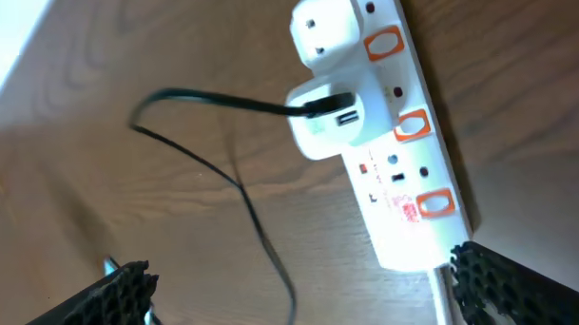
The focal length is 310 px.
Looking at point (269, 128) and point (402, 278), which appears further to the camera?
point (269, 128)

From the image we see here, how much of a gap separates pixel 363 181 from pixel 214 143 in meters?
0.181

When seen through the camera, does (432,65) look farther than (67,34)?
No

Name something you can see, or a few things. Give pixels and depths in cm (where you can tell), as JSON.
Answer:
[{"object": "socket", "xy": [388, 137]}, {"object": "white adapter", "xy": [320, 118], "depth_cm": 19.3}]

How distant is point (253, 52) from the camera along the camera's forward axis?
278mm

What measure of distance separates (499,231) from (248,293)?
0.286 meters

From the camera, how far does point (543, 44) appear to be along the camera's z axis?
0.173 m

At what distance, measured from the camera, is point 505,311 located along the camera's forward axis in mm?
66

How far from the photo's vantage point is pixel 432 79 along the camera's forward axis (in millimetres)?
207

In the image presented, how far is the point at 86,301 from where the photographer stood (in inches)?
2.75

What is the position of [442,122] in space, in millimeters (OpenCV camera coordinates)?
(105, -28, 211)

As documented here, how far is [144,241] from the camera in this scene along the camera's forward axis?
49.7 cm

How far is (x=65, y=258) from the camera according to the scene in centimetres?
75.7

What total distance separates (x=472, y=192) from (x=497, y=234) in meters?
0.033

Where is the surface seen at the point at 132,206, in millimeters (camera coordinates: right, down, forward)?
(-248, 70, 487)

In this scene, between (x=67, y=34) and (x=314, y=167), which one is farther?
(x=67, y=34)

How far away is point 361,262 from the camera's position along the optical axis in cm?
27.7

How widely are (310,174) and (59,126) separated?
51.5 cm
